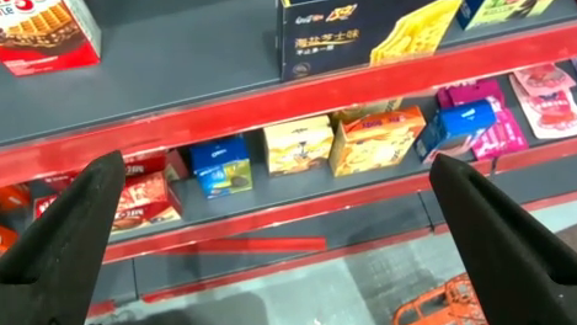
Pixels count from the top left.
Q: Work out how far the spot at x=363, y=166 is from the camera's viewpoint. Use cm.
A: approximately 79.4 centimetres
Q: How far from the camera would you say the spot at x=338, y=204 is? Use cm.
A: approximately 81.0 centimetres
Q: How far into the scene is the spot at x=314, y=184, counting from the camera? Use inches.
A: approximately 31.1 inches
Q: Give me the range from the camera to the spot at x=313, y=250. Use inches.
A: approximately 43.7 inches
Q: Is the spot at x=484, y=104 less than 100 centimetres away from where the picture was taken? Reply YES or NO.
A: YES
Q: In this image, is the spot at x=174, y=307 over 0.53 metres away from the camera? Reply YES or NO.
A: YES
